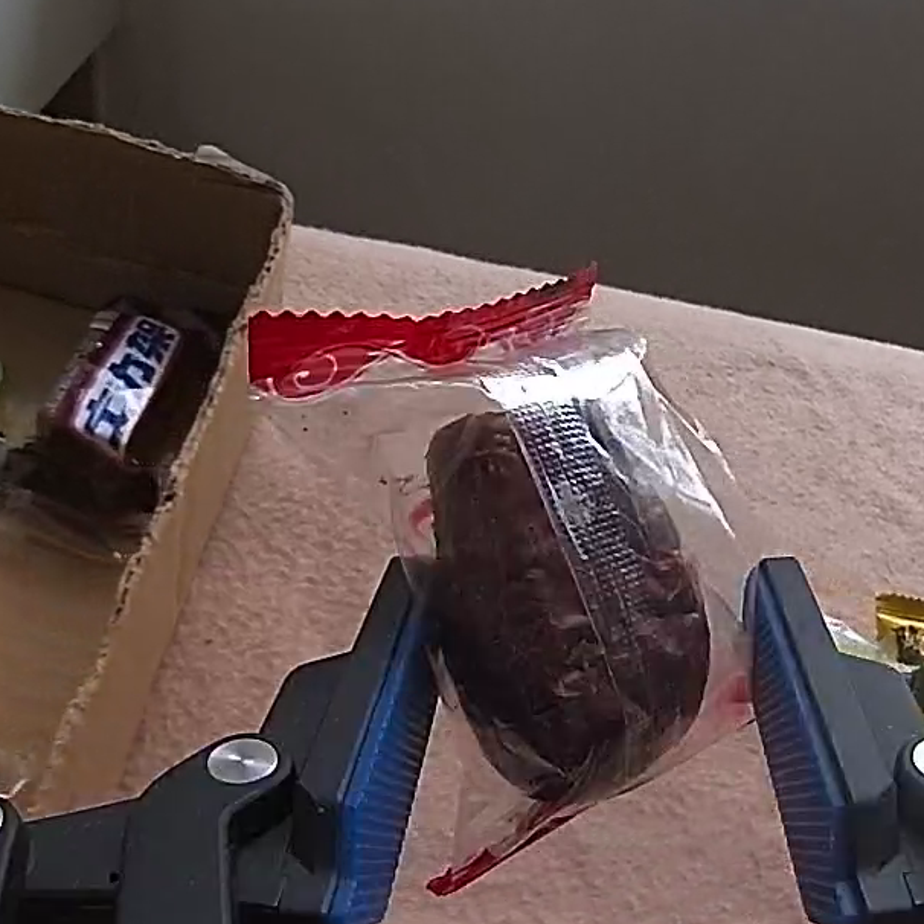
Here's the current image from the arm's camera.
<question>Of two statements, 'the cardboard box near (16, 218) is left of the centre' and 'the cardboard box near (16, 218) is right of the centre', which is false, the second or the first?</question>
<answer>the second</answer>
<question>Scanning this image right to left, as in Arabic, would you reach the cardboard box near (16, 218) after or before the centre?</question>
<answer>after</answer>
